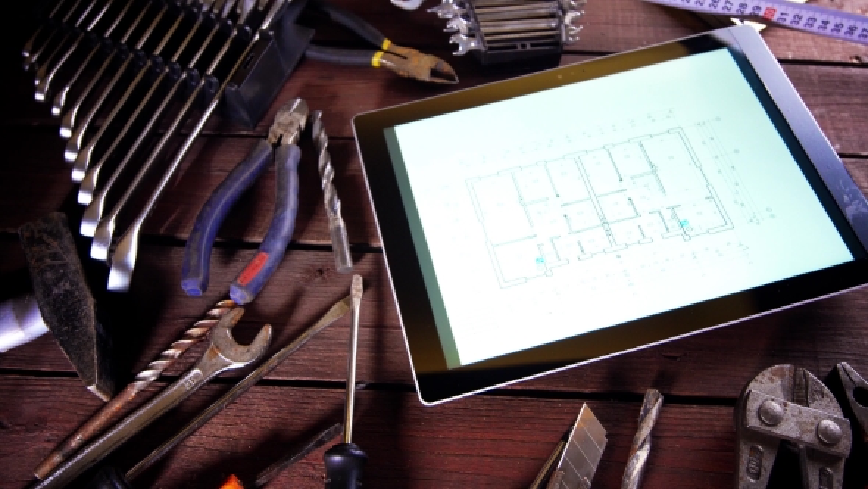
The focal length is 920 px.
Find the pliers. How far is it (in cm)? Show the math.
Pixel: (231, 195)
Opposite edges: (199, 295), (303, 100)
Apparent span = √((303 - 199)² + (295 - 100)²) = 221 px
Physical span ≈ 16.2 cm
Depth = focal length × physical span / apparent span = 920 × 16.2 / 221 = 67.4 cm
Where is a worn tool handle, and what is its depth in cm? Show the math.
Pixel: (274, 230)
Opposite edges: (247, 302), (297, 146)
Apparent span = √((297 - 247)² + (302 - 146)²) = 164 px
Physical span ≈ 11.8 cm
Depth = focal length × physical span / apparent span = 920 × 11.8 / 164 = 66.2 cm
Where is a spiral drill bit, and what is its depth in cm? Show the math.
Pixel: (133, 389)
Opposite edges: (37, 476), (231, 301)
Apparent span = √((231 - 37)² + (476 - 301)²) = 261 px
Physical span ≈ 18.1 cm
Depth = focal length × physical span / apparent span = 920 × 18.1 / 261 = 63.8 cm
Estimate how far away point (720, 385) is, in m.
0.636
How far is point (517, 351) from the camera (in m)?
0.597
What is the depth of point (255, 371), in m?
0.645
